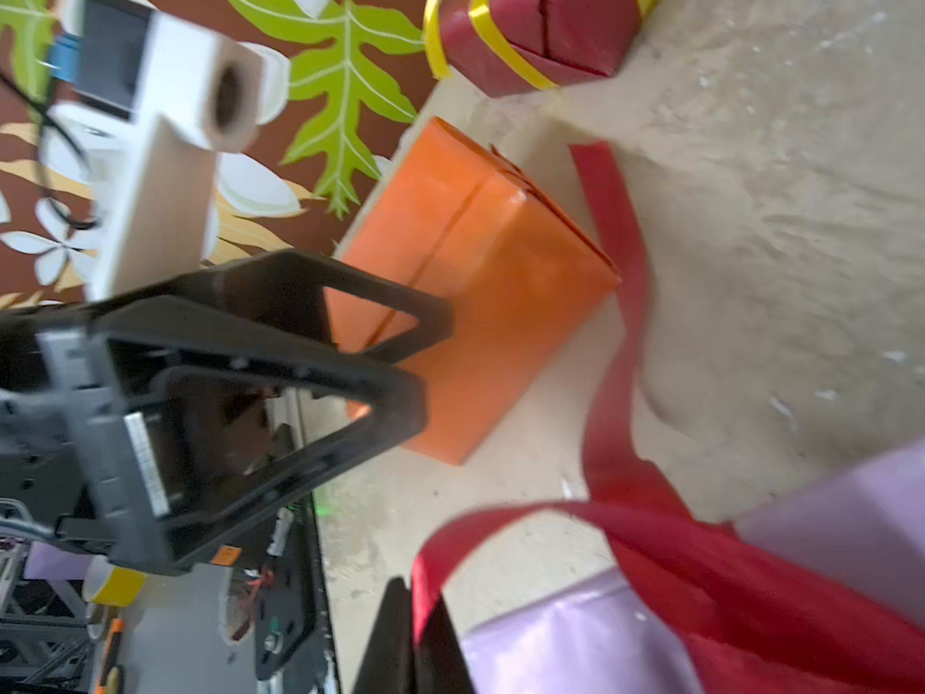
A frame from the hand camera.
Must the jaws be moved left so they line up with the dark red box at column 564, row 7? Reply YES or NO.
NO.
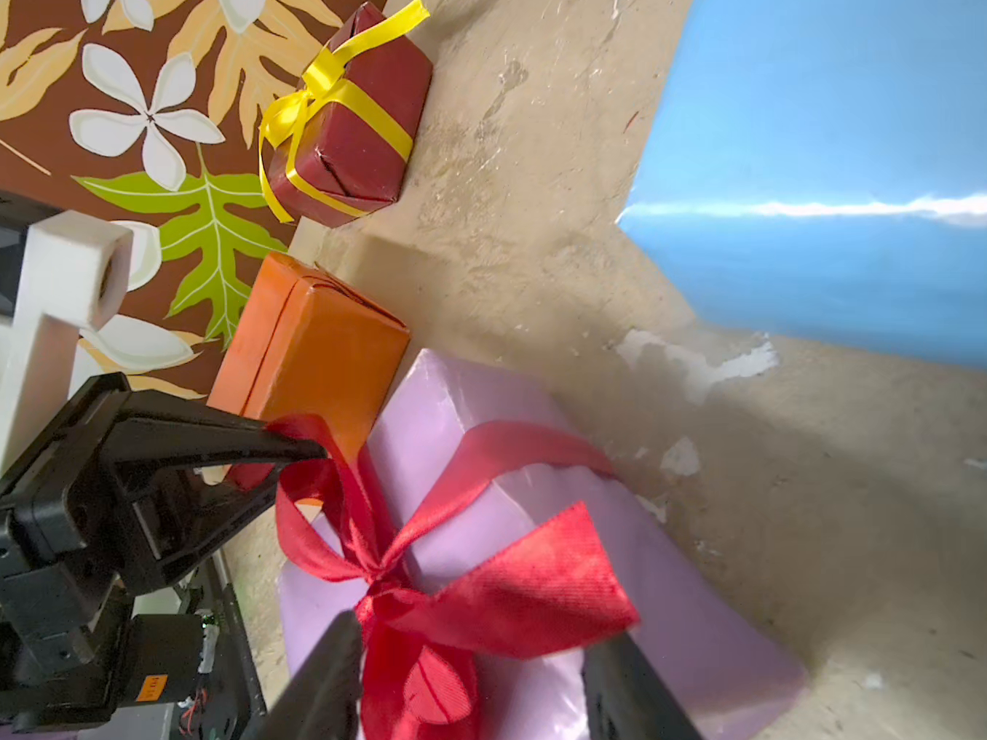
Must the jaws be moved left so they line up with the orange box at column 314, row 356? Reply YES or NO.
YES.
